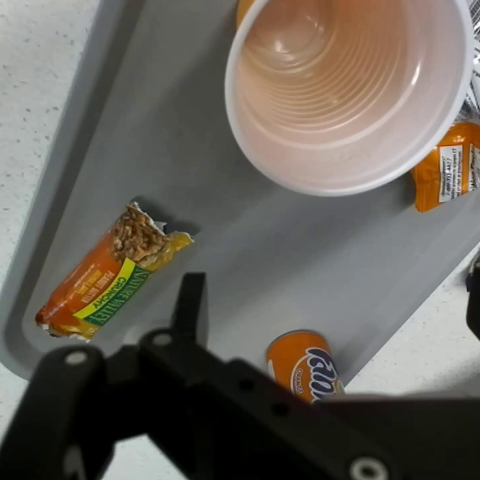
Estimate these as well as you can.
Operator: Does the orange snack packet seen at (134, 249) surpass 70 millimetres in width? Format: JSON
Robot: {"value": false}
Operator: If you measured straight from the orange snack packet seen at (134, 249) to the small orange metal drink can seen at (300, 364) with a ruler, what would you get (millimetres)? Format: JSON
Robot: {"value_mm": 164}
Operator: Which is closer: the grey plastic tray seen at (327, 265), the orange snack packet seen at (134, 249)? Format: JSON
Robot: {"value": "orange snack packet"}
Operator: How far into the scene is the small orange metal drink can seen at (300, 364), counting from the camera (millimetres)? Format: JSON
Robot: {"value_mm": 389}
